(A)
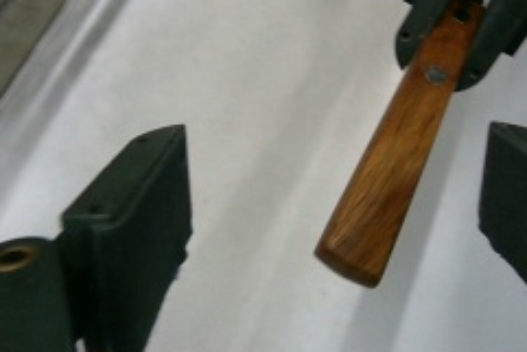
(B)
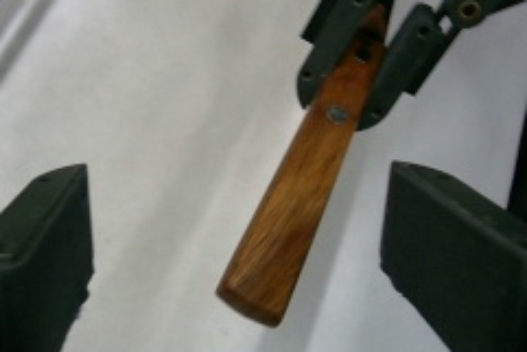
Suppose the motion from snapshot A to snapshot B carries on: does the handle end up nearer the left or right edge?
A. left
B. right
A. left

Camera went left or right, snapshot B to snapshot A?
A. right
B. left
B. left

